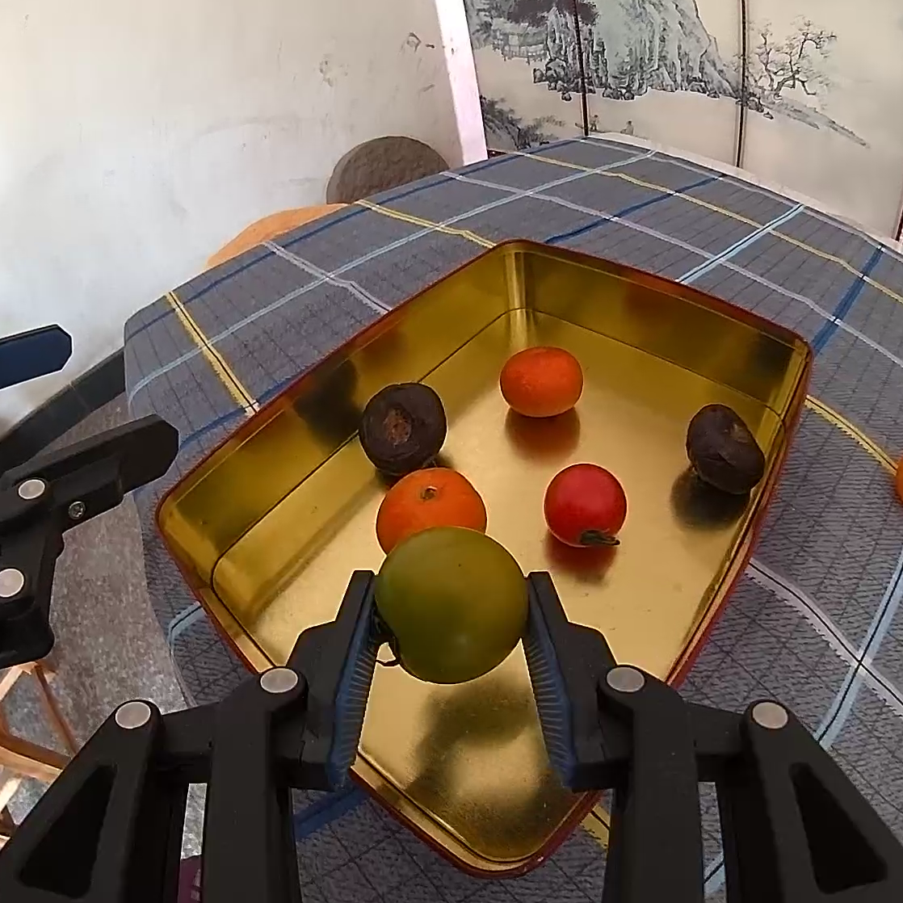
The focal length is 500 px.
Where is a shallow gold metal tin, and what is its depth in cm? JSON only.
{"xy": [270, 523], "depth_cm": 21.8}
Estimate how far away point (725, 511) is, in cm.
18.8
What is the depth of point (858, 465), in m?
0.188
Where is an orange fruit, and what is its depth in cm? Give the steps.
Position in the image: (427, 497)
Edges: (376, 517), (478, 495)
Span in the image = sqrt((478 - 376)^2 + (517 - 495)^2) = 104 px
True span: about 3.8 cm
Depth = focal length * true span / span in the image = 500 * 3.8 / 104 = 18.3 cm
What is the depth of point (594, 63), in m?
1.007
